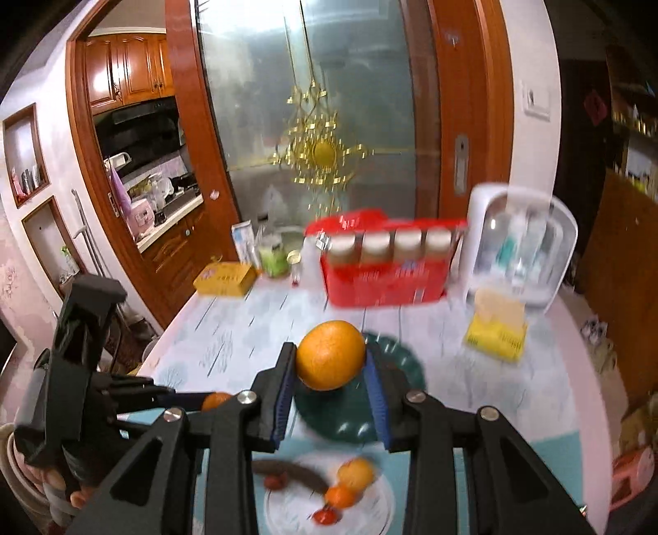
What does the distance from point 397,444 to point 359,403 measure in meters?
0.384

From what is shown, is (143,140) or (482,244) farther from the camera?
(143,140)

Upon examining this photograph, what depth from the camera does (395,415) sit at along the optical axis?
0.245 feet

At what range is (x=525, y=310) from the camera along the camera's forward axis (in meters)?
0.483

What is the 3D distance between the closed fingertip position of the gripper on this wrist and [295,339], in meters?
0.442

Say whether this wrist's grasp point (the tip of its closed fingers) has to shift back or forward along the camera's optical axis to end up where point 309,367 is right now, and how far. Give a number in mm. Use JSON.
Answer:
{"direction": "back", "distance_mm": 21}

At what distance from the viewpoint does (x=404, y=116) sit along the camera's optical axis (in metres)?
0.492

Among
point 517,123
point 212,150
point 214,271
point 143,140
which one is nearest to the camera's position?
point 517,123

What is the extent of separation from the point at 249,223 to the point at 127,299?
3.982 feet

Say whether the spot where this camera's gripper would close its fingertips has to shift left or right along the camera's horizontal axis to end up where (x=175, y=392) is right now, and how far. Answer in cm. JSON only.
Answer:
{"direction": "left", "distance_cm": 13.0}

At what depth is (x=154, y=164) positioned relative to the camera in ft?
5.182

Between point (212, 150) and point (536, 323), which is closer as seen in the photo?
point (536, 323)

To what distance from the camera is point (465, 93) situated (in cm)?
39.0

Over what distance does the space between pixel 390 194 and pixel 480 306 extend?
1.224 feet

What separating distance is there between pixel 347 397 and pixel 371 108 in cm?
63.6

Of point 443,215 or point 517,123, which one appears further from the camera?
point 443,215

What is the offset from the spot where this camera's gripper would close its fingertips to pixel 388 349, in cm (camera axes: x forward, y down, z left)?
(35.2, 9.5, -11.6)

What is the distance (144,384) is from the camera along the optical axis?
0.520 feet

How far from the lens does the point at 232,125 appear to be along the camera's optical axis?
0.561 m

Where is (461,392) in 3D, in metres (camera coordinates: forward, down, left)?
(0.395, 0.206, -0.247)

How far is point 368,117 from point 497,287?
1.607 feet

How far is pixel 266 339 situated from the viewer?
1.846ft

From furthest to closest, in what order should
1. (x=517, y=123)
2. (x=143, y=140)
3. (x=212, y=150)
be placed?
(x=143, y=140), (x=212, y=150), (x=517, y=123)

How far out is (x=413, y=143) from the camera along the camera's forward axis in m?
0.532

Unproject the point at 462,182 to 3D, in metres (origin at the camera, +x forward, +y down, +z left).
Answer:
(0.540, -0.257, -0.336)

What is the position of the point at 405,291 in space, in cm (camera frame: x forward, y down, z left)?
(55.0, 1.8, -17.0)

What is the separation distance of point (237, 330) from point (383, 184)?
533 millimetres
